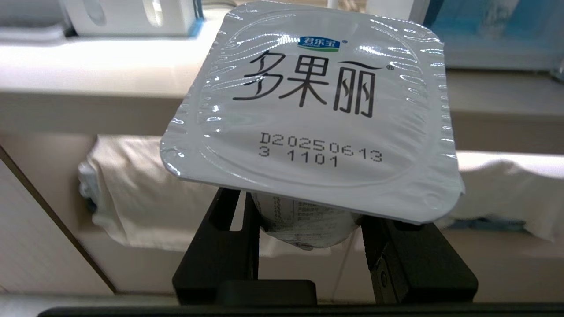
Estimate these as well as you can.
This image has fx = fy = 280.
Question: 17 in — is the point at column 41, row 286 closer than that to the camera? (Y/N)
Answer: N

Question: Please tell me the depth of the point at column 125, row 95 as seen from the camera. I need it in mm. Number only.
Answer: 518

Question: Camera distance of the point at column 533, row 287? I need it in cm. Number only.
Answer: 98.1

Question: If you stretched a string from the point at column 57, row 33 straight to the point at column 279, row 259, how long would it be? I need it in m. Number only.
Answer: 0.838

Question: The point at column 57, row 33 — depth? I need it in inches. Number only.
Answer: 27.1

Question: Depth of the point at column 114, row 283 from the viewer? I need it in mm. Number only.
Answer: 1062

